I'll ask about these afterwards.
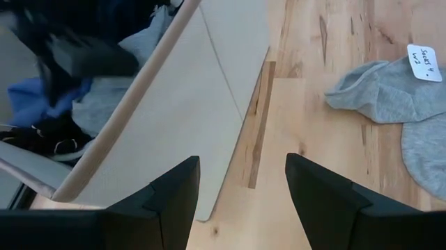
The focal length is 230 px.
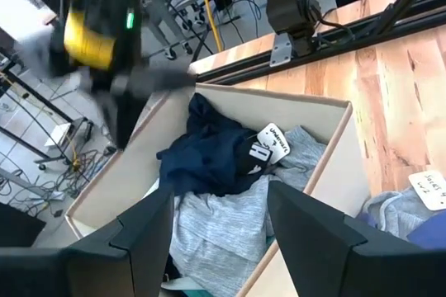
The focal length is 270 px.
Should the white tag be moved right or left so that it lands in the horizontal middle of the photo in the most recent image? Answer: left
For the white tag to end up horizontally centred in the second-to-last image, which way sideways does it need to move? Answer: left
